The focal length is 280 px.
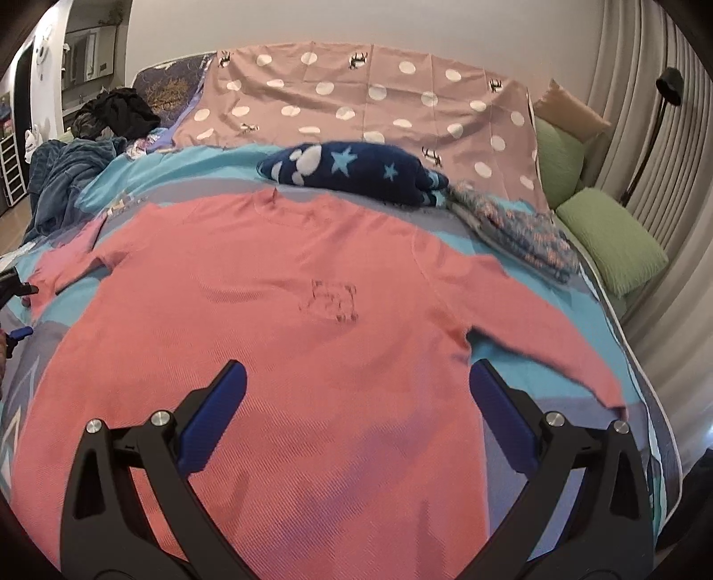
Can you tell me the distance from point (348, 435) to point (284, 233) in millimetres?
226

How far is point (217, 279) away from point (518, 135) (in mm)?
1170

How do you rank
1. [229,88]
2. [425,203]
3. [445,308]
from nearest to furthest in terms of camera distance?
[445,308], [425,203], [229,88]

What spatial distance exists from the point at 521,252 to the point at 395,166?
0.229 m

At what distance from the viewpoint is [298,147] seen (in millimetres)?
507

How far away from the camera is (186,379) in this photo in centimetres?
15.9

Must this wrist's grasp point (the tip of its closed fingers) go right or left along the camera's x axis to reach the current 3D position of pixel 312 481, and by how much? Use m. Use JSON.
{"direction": "left", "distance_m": 0.027}

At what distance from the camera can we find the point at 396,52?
82.1 cm

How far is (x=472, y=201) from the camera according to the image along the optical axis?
37.4 cm

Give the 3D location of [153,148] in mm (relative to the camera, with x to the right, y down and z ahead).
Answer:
(-719, -476, 680)

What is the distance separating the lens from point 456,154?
0.821 metres

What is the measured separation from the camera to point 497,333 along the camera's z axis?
22.6 centimetres

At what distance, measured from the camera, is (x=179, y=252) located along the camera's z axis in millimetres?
253

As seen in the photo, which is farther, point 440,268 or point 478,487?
point 440,268

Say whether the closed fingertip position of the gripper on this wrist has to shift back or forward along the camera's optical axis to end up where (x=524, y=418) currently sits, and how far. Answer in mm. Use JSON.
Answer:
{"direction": "back", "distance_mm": 65}

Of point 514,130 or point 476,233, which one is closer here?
point 476,233

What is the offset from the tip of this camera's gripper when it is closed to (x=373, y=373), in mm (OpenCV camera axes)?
(11, 29, 60)

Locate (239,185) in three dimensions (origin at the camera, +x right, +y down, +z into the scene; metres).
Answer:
(-0.206, -0.172, 0.432)

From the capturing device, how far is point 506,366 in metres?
0.215

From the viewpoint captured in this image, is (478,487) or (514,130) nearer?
(478,487)

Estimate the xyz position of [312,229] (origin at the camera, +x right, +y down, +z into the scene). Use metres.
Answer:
(-0.051, -0.061, 0.310)

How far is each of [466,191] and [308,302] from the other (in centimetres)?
34.3

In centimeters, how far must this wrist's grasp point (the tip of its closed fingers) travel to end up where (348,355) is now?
7.2

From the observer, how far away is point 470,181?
0.774 m

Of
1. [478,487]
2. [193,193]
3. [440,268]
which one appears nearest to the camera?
[478,487]

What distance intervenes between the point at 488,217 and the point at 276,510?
383 millimetres

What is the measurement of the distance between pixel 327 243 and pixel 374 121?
0.735 metres
